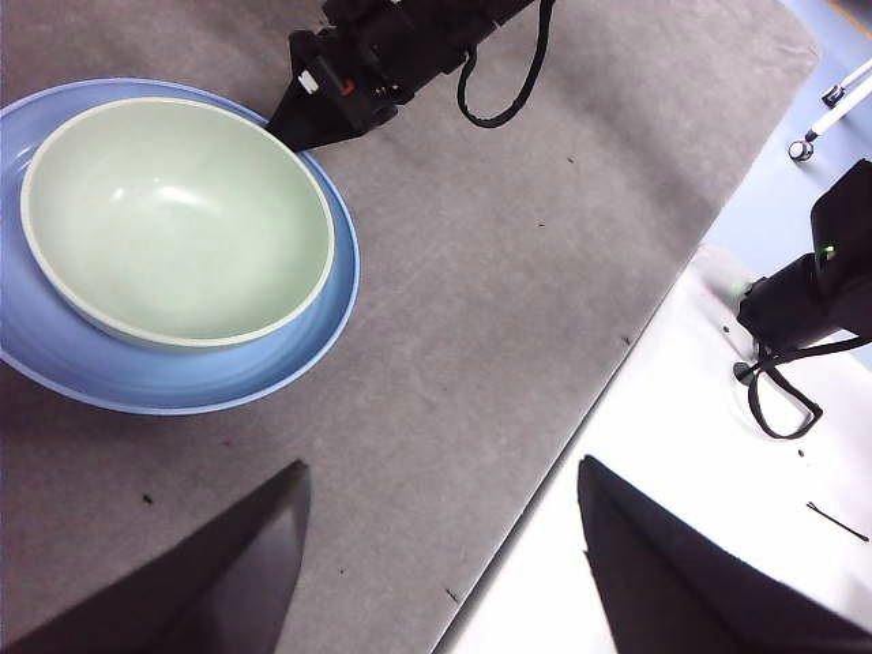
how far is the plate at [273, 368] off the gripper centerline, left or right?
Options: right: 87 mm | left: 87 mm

left: 87 mm

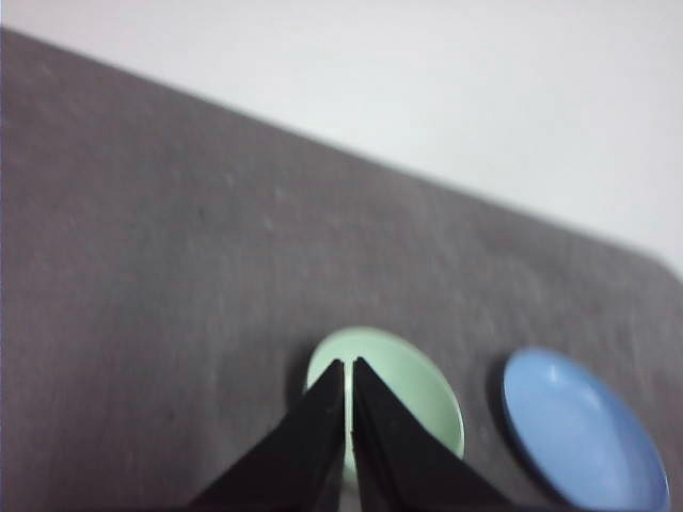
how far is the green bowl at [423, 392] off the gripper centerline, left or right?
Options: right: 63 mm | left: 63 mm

right: 63 mm

